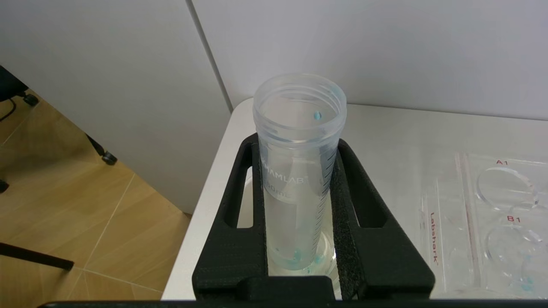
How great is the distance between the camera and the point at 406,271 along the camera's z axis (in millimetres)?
66

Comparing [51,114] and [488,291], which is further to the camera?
[51,114]

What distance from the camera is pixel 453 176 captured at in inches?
9.58

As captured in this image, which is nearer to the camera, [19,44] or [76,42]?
[76,42]

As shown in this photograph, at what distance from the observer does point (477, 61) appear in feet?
0.740

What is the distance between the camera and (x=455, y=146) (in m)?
0.260

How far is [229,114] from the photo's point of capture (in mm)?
384

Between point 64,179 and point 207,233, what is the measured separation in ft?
4.949

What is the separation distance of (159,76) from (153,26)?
84 mm

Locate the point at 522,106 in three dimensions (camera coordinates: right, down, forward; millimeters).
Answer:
(233, -42, 253)

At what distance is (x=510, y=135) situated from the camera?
10.09 inches

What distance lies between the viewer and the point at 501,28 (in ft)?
0.651

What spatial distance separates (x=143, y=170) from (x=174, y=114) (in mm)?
423

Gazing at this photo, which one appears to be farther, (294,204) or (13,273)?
(13,273)

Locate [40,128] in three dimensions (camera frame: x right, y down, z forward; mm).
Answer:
(-1378, -140, 1629)

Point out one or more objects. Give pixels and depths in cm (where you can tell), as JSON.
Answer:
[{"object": "emptied clear test tube", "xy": [298, 171]}, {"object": "wooden floor", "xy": [64, 205], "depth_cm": 130.7}]

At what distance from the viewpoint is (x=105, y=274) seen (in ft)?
3.593

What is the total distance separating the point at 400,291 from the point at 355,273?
0.45 inches
